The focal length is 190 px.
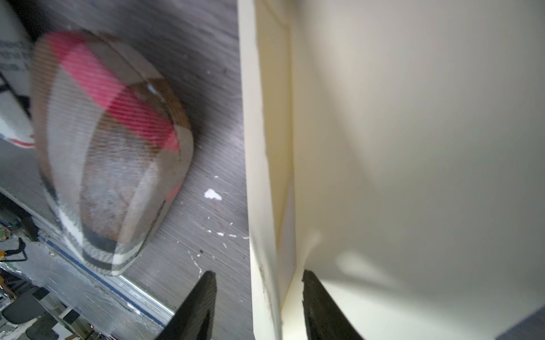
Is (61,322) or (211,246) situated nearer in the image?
(211,246)

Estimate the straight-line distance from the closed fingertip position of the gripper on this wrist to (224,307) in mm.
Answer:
29

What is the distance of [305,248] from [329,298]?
25 millimetres

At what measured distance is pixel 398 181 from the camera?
61 mm

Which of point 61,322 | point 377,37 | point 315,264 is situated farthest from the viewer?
point 61,322

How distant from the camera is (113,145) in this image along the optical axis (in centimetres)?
6.1

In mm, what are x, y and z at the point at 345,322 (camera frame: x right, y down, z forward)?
(28, 47, 63)

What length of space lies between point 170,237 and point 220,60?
0.12 m

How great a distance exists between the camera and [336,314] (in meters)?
0.07

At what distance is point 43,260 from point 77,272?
0.426 ft

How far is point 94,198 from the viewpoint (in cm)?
7.3

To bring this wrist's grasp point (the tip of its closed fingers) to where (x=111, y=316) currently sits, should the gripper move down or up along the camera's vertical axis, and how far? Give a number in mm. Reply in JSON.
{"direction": "down", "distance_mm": 213}

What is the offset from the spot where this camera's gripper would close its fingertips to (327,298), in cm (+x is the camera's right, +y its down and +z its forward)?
(2.4, -0.5, -2.2)

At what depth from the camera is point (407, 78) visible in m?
0.05

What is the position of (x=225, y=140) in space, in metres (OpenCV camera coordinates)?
(-0.016, -0.012, 0.081)

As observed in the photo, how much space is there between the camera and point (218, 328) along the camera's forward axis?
62 mm

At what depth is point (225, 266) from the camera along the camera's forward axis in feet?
0.43

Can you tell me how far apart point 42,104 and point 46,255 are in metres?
0.43

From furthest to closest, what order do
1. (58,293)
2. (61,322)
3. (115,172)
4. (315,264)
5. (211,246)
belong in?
(61,322) > (58,293) > (211,246) > (315,264) > (115,172)

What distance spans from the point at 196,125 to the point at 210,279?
6.0 centimetres

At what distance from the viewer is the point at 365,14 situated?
43 mm

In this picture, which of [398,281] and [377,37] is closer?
[377,37]

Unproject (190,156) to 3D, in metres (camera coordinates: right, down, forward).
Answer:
(-0.031, -0.006, 0.082)

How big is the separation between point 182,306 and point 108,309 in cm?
42.7

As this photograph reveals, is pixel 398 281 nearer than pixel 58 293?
Yes

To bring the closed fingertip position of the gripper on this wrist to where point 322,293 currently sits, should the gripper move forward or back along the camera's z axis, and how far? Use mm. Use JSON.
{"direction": "back", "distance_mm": 19}

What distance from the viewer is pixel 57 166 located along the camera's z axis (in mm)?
72
